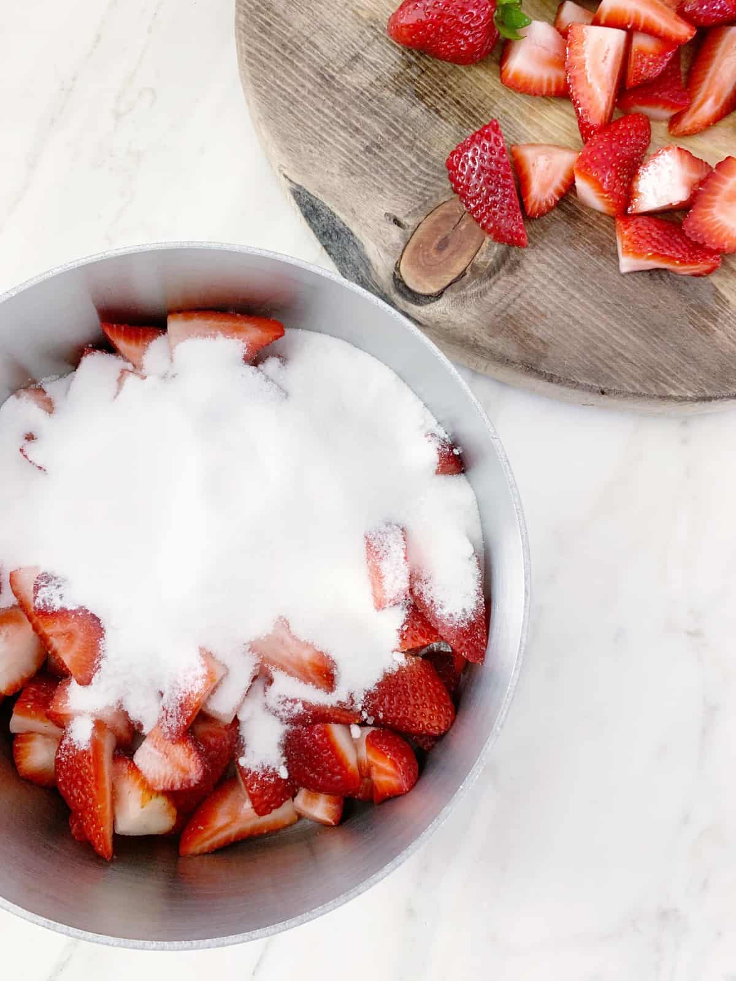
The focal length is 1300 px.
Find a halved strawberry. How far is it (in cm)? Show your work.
Location: (88, 780)
Endpoints: (78, 719), (103, 858)
Apparent size = sqrt((103 - 78)**2 + (858 - 719)**2) = 141 px
Actual size ~ 3.9 cm
Distance from the camera = focal length * actual size / apparent size = 1300 * 3.9 / 141 = 36.0 cm
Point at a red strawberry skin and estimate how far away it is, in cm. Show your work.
Location: (488, 184)
Endpoints: (471, 133), (508, 244)
Apparent size = sqrt((508 - 471)**2 + (244 - 133)**2) = 117 px
Actual size ~ 3.6 cm
Distance from the camera = focal length * actual size / apparent size = 1300 * 3.6 / 117 = 40.0 cm
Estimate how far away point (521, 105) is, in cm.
42.0
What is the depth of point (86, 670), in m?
0.36
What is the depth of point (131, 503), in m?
0.37
